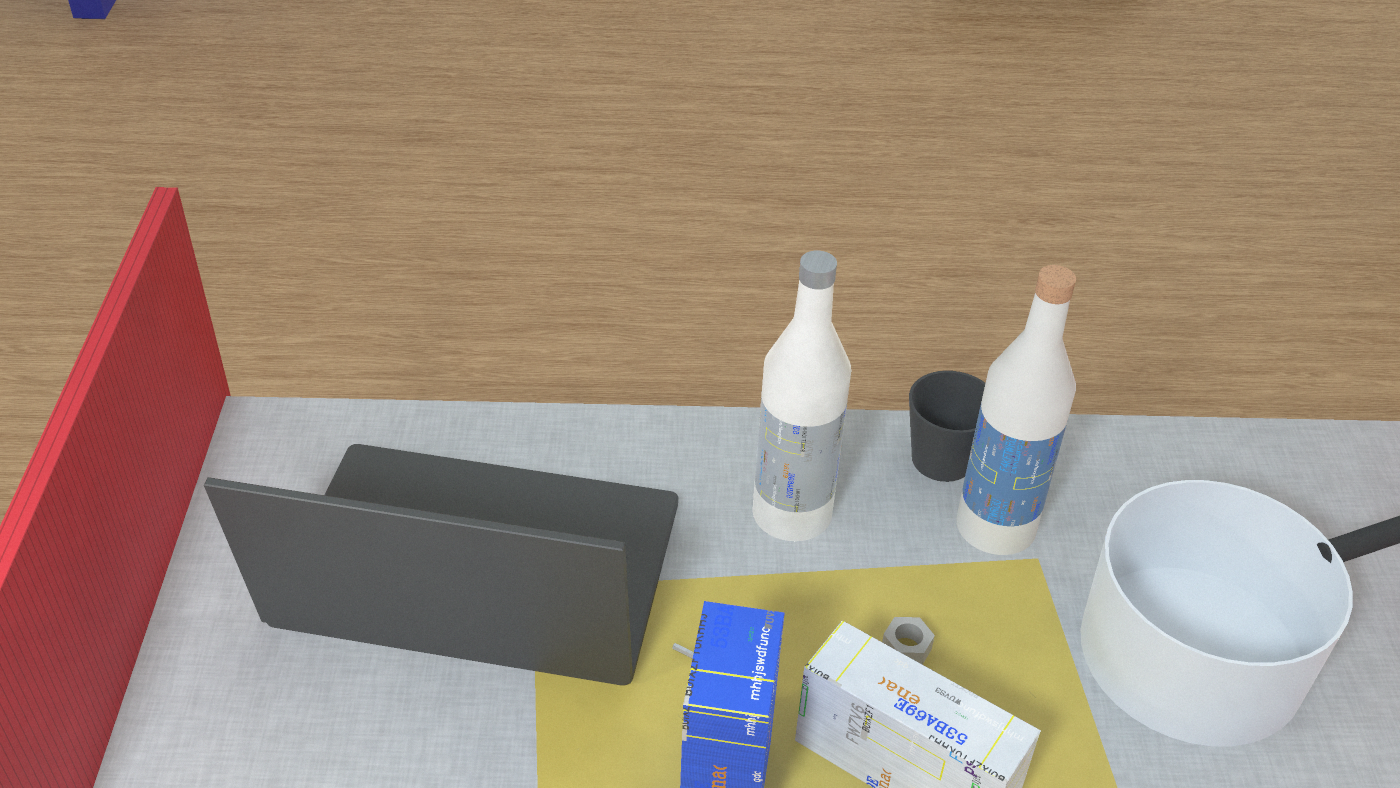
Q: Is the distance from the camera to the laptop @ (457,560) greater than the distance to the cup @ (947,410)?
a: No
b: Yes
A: a: No
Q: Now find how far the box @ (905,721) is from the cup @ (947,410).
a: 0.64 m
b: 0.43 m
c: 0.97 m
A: b: 0.43 m
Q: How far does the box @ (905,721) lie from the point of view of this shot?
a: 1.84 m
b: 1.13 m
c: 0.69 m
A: b: 1.13 m
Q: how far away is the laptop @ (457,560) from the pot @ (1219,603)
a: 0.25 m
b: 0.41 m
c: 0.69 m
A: c: 0.69 m
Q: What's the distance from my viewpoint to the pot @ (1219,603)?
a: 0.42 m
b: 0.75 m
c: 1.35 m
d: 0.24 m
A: c: 1.35 m
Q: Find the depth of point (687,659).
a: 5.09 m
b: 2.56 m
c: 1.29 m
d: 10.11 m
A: c: 1.29 m
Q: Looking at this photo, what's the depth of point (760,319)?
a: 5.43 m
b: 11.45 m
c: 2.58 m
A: c: 2.58 m
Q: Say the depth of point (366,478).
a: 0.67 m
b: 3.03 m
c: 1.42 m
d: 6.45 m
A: c: 1.42 m
